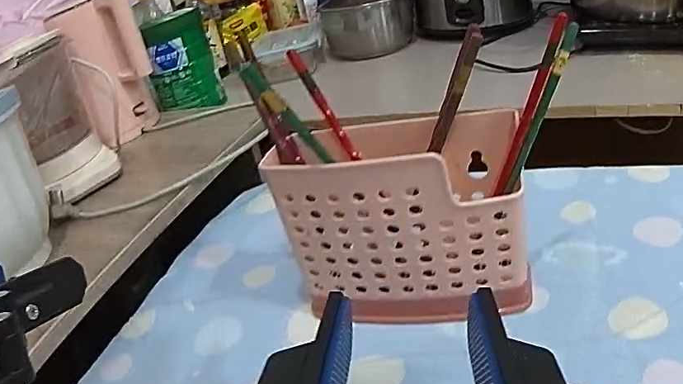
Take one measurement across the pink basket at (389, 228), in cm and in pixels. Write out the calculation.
True size ≈ 17.7 cm
Opposite edges: (288, 235), (523, 209)
Size in pixels = sqrt((523 - 288)^2 + (235 - 209)^2) = 236 px
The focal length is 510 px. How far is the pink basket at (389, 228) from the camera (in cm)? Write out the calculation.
Depth = focal length * true size / size in pixels = 510 * 17.7 / 236 = 38.2 cm
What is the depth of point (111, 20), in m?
0.653
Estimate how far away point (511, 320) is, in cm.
38.0
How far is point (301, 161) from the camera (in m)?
0.402
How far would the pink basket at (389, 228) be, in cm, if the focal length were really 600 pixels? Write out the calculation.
Depth = focal length * true size / size in pixels = 600 * 17.7 / 236 = 45.0 cm
